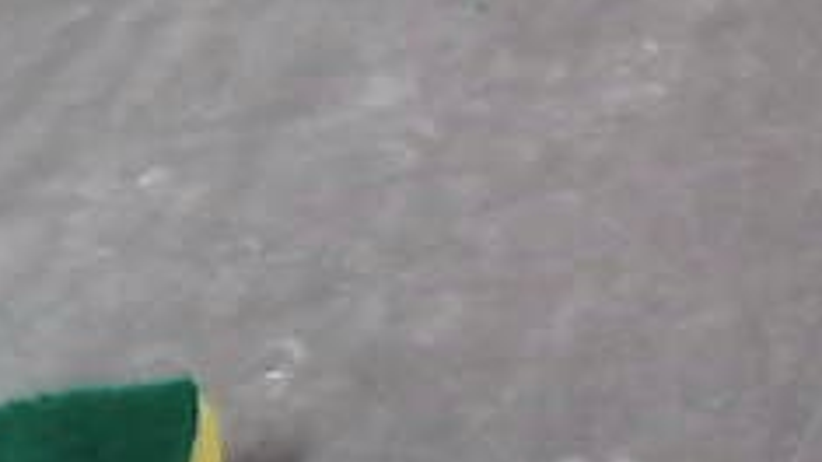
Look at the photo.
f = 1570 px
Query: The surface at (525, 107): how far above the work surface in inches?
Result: 0.0 in
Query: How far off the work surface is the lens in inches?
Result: 8.5 in
